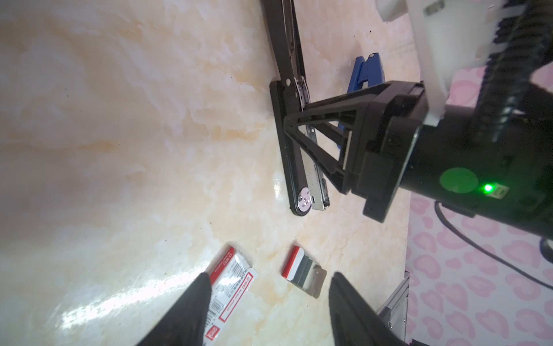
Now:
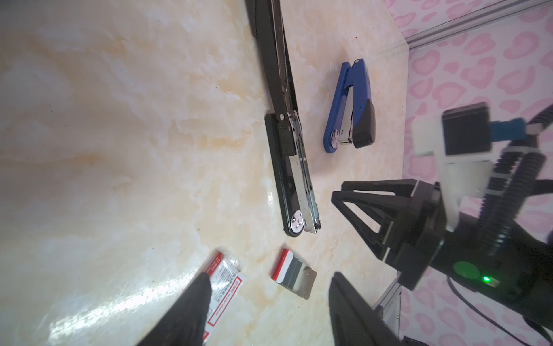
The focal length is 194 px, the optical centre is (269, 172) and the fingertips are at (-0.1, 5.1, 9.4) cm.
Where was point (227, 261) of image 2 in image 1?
[238, 256]
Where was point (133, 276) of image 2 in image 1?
[146, 268]
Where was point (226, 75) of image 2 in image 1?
[241, 65]
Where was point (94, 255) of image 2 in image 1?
[107, 245]
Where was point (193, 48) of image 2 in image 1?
[209, 36]
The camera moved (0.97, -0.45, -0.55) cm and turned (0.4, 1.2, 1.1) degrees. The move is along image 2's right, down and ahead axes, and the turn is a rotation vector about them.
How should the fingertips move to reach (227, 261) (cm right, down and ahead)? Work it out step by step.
Same point in image 1: (238, 256)
Lens distortion: small
Corrected for the turn = (238, 256) rotated by (-0.4, -1.2, -1.1) degrees = (235, 259)
Parallax in x = 235 − 227 = 8 px, too small to triangulate
Depth ≈ 18.6 cm
Right of the camera ≈ -4.1 cm
Down from the camera ≈ 8.0 cm
From the fingertips = (right, down, depth) − fingertips = (-4.1, 8.0, 18.6) − (-0.1, 5.1, 9.4) = (-4.0, 2.9, 9.2) cm
Between the fingers? no
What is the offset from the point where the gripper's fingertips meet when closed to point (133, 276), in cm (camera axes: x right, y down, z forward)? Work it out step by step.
Same point in image 1: (146, 268)
Lens distortion: small
Corrected for the turn = (146, 268) rotated by (-0.4, -1.2, -1.1) degrees = (142, 273)
Parallax in x = 142 − 133 = 9 px, too small to triangulate
Depth ≈ 14.3 cm
Right of the camera ≈ -10.1 cm
Down from the camera ≈ 7.2 cm
From the fingertips = (right, down, depth) − fingertips = (-10.1, 7.2, 14.3) − (-0.1, 5.1, 9.4) = (-10.0, 2.1, 4.9) cm
Between the fingers? no
